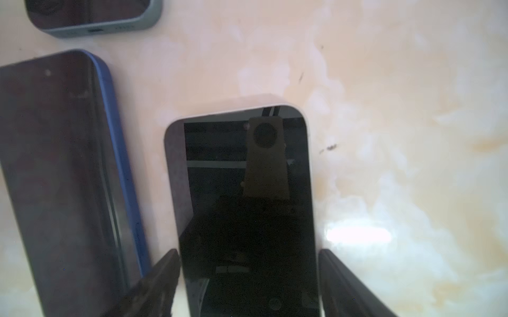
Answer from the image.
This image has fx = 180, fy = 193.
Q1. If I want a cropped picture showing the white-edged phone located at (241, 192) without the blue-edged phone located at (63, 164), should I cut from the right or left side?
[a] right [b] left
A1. b

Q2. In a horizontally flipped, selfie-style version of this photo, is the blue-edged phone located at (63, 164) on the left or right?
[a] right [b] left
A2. a

